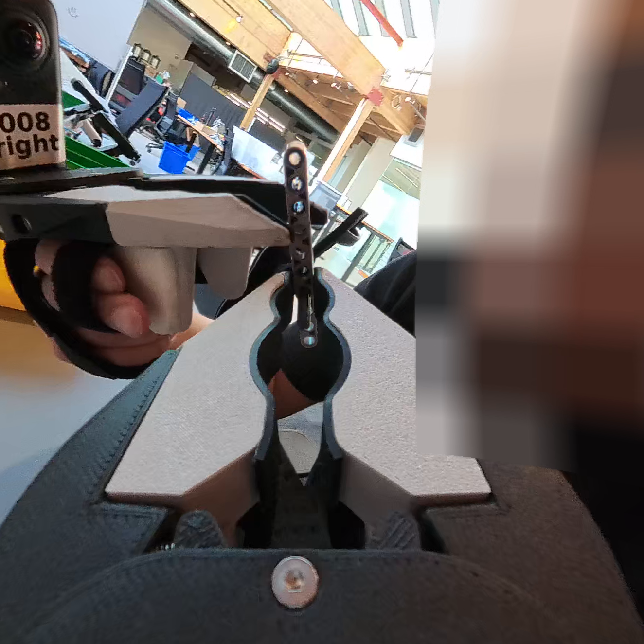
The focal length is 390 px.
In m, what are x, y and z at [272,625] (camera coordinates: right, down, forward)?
(-0.006, 0.036, 0.047)

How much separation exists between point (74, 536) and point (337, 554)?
0.130 ft

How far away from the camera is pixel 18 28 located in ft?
0.532

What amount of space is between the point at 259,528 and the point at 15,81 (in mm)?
358

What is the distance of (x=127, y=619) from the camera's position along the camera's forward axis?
4.7cm

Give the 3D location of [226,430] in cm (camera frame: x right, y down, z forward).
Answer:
(-1.9, 2.1, 7.5)

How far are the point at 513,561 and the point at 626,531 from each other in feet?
0.931

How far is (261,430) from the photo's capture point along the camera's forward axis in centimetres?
7.6

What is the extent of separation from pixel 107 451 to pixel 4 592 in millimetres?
23

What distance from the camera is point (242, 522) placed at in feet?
1.152

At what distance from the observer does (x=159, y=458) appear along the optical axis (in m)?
0.070

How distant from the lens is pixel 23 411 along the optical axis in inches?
13.15

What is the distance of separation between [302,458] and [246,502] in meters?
0.503

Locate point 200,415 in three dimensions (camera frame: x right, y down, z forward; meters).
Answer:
(-0.025, 0.019, 0.078)

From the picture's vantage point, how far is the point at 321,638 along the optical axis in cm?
4.6

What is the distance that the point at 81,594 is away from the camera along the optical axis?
1.94 inches

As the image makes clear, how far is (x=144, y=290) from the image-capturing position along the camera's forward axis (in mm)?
159
